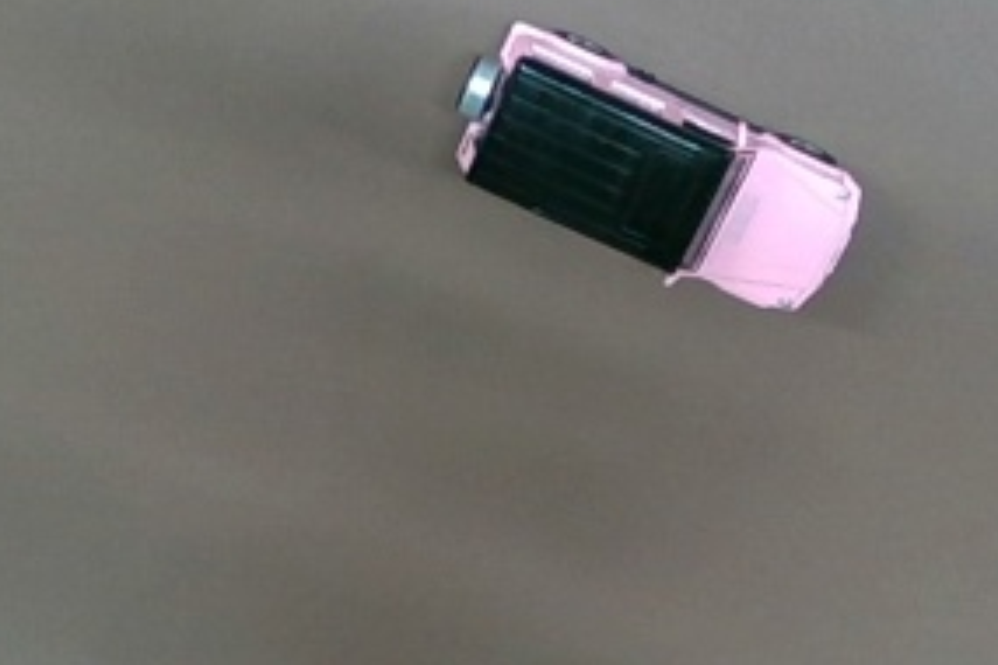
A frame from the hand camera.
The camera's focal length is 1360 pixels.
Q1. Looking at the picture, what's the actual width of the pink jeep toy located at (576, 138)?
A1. about 5.0 cm

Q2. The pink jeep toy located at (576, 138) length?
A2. about 12.7 cm

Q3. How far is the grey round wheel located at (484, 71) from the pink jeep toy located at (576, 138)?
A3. about 3.8 cm

